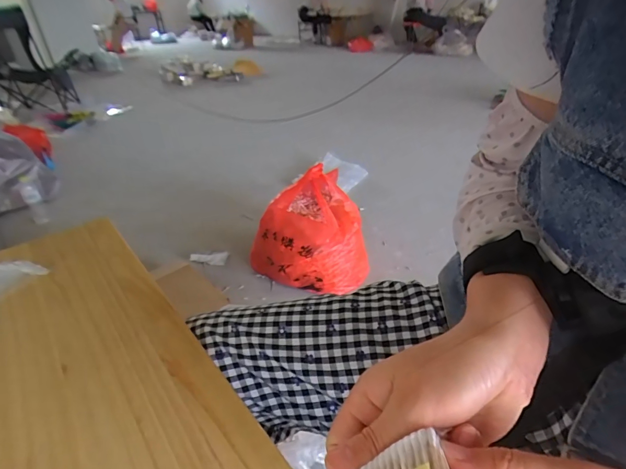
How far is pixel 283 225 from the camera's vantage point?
43.25 inches

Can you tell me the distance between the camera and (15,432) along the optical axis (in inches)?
12.87

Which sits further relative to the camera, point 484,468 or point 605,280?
point 605,280

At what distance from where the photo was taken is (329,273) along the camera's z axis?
1152 mm

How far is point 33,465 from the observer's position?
30.2 centimetres

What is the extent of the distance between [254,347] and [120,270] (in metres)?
0.25

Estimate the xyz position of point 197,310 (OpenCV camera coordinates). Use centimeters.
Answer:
(-34.8, 23.0, 109.7)

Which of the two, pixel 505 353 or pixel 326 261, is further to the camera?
pixel 326 261

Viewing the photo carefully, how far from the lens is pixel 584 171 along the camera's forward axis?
201 mm

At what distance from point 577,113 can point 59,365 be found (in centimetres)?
49.7

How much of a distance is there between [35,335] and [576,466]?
509 mm

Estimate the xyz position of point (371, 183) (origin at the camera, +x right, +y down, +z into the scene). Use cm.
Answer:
(32.0, -28.3, 199.5)

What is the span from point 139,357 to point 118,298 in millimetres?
115

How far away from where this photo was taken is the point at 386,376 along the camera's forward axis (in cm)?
21.1

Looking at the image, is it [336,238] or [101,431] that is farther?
[336,238]

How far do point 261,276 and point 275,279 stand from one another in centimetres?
8.0

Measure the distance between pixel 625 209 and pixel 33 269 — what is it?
2.196 ft

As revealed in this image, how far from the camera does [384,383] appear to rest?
209 millimetres

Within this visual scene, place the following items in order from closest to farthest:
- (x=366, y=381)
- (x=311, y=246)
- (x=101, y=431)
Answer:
1. (x=366, y=381)
2. (x=101, y=431)
3. (x=311, y=246)

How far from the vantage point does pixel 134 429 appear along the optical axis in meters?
0.32

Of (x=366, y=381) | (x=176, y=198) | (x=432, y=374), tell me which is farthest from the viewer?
(x=176, y=198)

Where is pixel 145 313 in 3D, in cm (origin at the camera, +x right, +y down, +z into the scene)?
(-20.5, 9.6, 44.5)

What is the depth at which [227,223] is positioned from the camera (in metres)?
1.70
